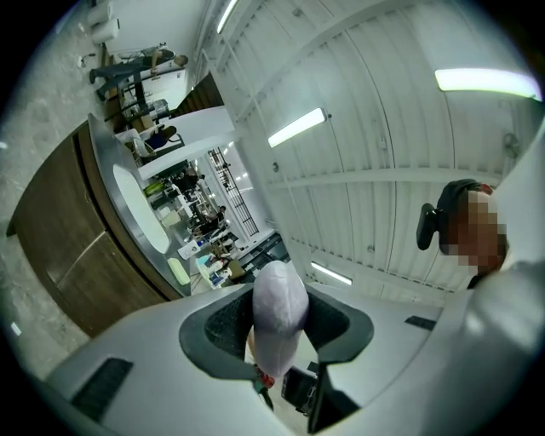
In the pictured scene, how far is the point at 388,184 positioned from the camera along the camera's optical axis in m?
1.288

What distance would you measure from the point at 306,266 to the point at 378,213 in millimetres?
3364

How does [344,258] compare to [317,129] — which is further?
[344,258]

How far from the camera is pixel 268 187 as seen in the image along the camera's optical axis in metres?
3.444

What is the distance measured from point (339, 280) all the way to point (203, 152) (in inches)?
193.00

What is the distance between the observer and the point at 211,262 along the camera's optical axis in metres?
1.429

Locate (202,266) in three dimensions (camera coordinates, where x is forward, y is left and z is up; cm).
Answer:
(128.5, 78.9, -51.8)

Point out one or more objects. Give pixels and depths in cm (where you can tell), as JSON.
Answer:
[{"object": "white basin", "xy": [140, 209]}, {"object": "pale green soap dish", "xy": [177, 272], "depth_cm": 43.9}]

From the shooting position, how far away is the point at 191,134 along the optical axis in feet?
8.150

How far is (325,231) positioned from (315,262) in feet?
3.202

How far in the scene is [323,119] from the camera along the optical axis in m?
1.258

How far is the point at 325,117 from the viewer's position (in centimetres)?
124.1

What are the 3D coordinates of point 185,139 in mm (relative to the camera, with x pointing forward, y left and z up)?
(2451, 2122, 1955)

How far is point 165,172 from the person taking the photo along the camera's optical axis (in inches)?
106.19

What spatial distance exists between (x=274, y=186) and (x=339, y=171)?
5.570 ft

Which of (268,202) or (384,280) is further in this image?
(268,202)

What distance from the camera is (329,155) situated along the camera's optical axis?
5.779 feet

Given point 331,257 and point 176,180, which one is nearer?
point 331,257
